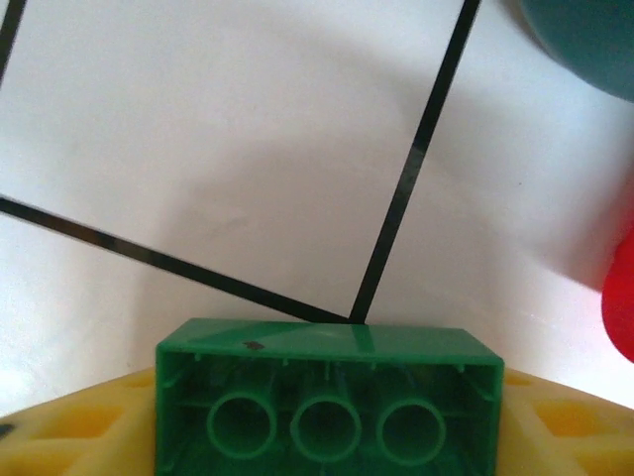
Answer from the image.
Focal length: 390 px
the spot at column 610, row 62 depth	77 mm.
farther one between the spot at column 475, row 449 and the spot at column 188, row 245	The spot at column 188, row 245.
distance camera to the spot at column 62, row 170	92 mm.
depth of the spot at column 546, row 239	93 mm.
depth reading for the spot at column 52, row 193	93 mm.
the spot at column 85, row 97 camera range	91 mm.
